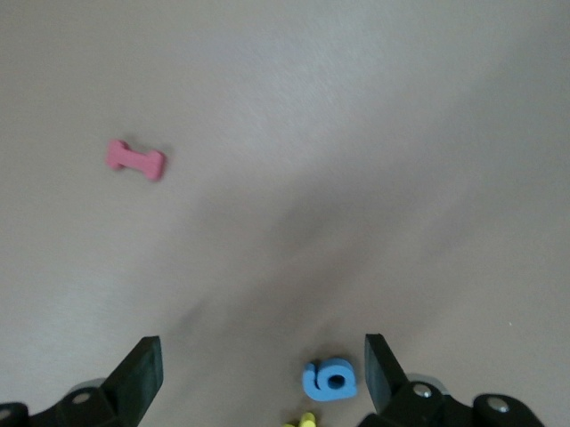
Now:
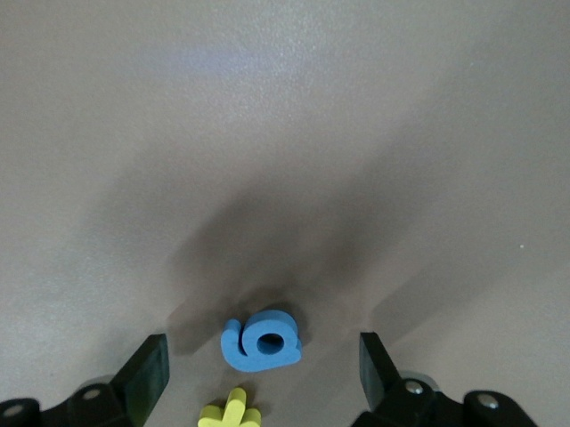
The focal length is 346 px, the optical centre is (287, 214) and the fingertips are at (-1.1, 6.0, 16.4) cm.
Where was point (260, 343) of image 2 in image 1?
[329, 381]
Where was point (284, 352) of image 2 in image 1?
[345, 388]
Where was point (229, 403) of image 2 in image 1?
[304, 423]
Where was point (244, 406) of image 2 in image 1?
[315, 425]
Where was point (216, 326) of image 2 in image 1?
[299, 367]
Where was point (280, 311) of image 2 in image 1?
[343, 359]
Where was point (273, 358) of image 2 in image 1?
[338, 392]
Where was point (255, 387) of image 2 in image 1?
[321, 413]
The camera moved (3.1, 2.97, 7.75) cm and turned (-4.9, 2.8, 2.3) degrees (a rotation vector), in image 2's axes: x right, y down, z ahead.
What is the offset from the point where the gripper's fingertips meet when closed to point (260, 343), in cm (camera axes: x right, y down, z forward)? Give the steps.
Match in image 1: (329, 381)
Lens distortion: small
With the camera's turn undone = (329, 381) rotated by (4.9, -2.8, -2.3) degrees = (317, 344)
Disparity in x = 317 - 260 = 57 px
Pixels from centre = 317 - 287 = 30 px
Depth = (focal length × move right - pixels from centre × move ahead) / disparity = (346 × 3.1 - 30 × 7.75) / 57 = (1072.6 - 232.5) / 57 = 840.1 / 57 = 14.7 cm
Right of the camera = (x - centre x) × depth / focal length = (260 - 287) × 14.7 / 346 = -1.1 cm
Down from the camera = (y - centre y) × depth / focal length = (343 - 214) × 14.7 / 346 = 5.5 cm
From the fingertips = (right, down, depth) - fingertips = (-1.1, 5.5, 14.7) - (-1.1, 6.0, 16.4) = (0.0, -0.5, -1.7) cm
Is that point where the fingertips would close? yes
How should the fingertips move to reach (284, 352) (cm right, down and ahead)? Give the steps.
Match in image 1: (345, 388)
Lens distortion: small
With the camera's turn undone = (345, 388) rotated by (4.9, -2.8, -2.3) degrees = (332, 349)
Disparity in x = 332 - 284 = 48 px
Pixels from centre = 332 - 287 = 45 px
Depth = (focal length × move right - pixels from centre × move ahead) / disparity = (346 × 3.1 - 45 × 7.75) / 48 = (1072.6 - 348.75) / 48 = 723.85 / 48 = 15.1 cm
Right of the camera = (x - centre x) × depth / focal length = (284 - 287) × 15.1 / 346 = -0.1 cm
Down from the camera = (y - centre y) × depth / focal length = (352 - 214) × 15.1 / 346 = 6.0 cm
From the fingertips = (right, down, depth) - fingertips = (-0.1, 6.0, 15.1) - (-1.1, 6.0, 16.4) = (1.0, 0.0, -1.3) cm
Is that point where the fingertips would close? yes
